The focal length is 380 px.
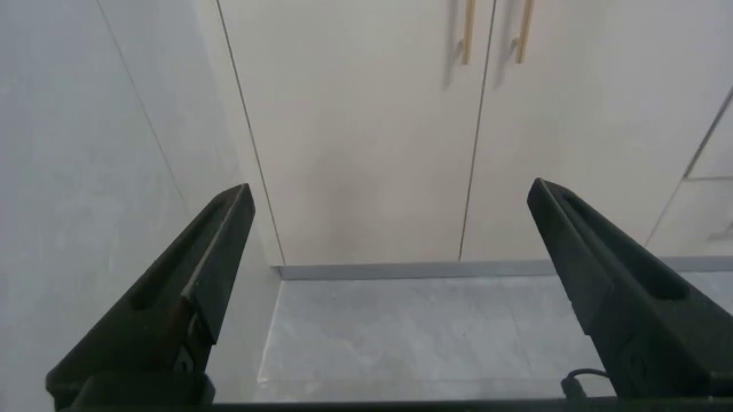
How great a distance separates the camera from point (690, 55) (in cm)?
57.5

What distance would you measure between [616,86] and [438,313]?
57.0 cm

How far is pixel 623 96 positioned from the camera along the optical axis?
2.020 feet

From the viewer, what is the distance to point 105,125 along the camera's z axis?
375mm

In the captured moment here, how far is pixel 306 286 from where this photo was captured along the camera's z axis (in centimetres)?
93.7

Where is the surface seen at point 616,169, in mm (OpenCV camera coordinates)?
(477, -80, 703)

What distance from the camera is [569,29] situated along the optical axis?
1.811 feet

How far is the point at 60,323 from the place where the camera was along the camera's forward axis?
31.4 cm

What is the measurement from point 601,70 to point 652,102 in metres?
0.118

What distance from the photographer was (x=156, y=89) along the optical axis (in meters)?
0.458

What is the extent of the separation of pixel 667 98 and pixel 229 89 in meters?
0.730

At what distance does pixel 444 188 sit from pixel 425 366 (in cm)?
37.1

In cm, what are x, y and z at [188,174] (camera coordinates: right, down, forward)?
(-25.1, -5.3, 52.8)

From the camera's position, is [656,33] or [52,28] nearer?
[52,28]

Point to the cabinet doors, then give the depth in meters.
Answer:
(458, 137), 0.664 meters

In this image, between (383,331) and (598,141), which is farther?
(383,331)

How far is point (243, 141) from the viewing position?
66.8cm

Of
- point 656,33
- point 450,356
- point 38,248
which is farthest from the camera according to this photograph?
point 450,356
